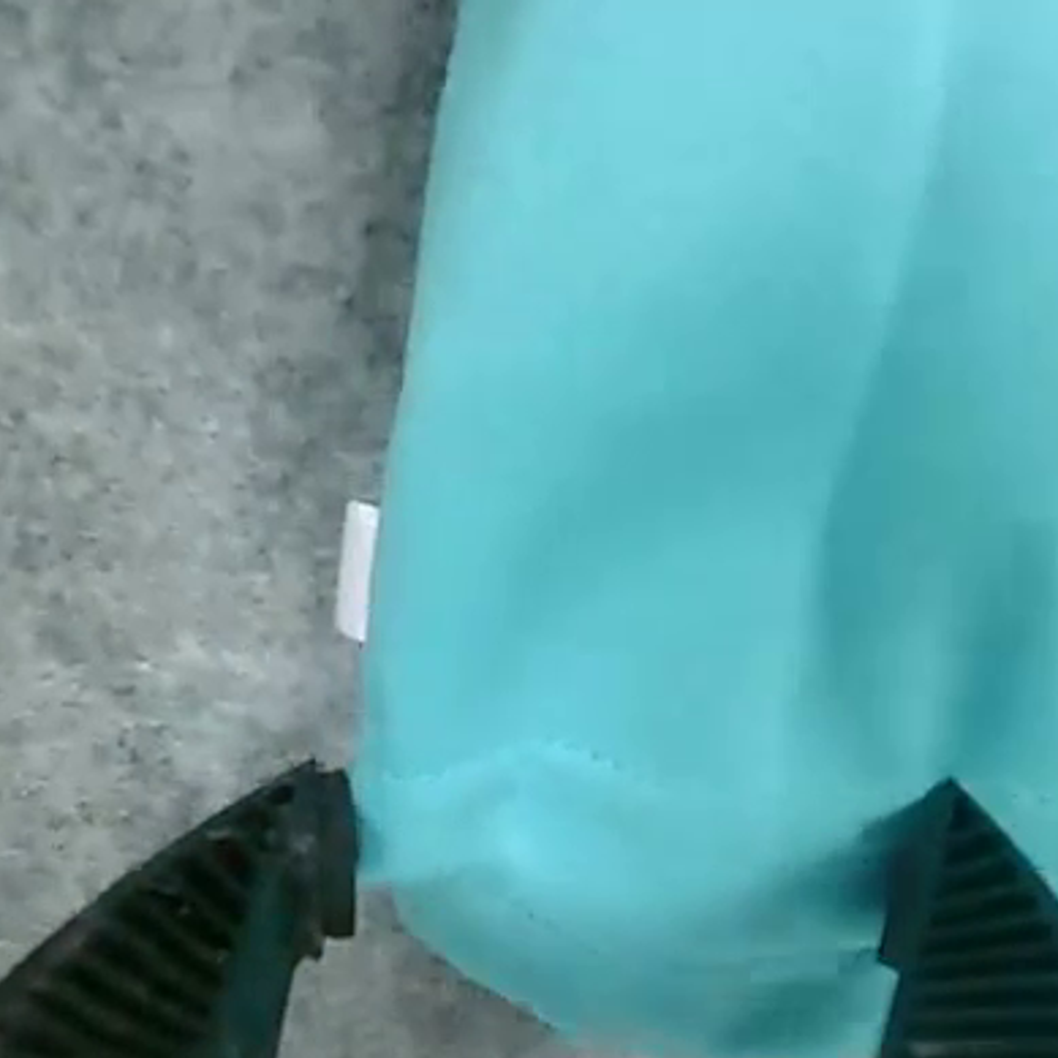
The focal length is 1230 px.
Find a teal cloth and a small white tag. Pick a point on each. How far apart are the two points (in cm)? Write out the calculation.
Teal cloth: at (855, 455), depth ≈ 12.8 cm
Small white tag: at (357, 518), depth ≈ 13.7 cm
Difference in the image plane ≈ 5.2 cm
Depth difference = 13.7 - 12.8 = 0.9 cm
Total distance = √(difference in the image plane² + depth difference²) = √(5.2² + 0.9²) = 5.3 cm
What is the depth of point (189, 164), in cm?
12.0
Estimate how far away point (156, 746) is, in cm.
14.9
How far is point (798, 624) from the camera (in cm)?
13.5
